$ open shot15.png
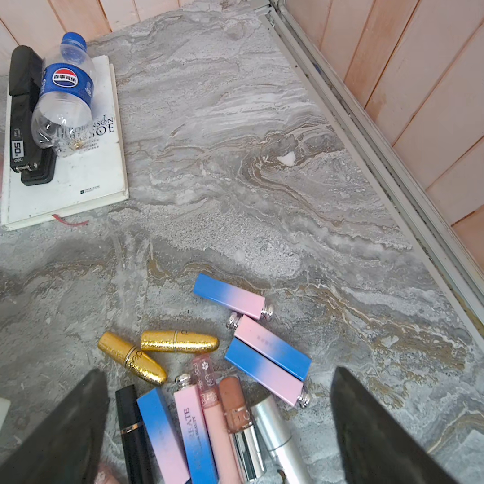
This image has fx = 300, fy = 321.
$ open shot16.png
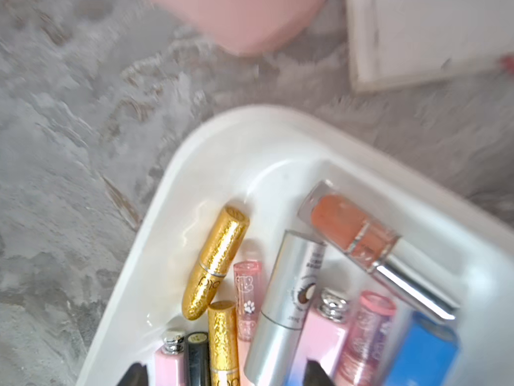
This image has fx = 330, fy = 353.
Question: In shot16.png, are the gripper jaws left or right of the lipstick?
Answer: Left

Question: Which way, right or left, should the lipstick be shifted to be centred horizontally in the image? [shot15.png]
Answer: Right

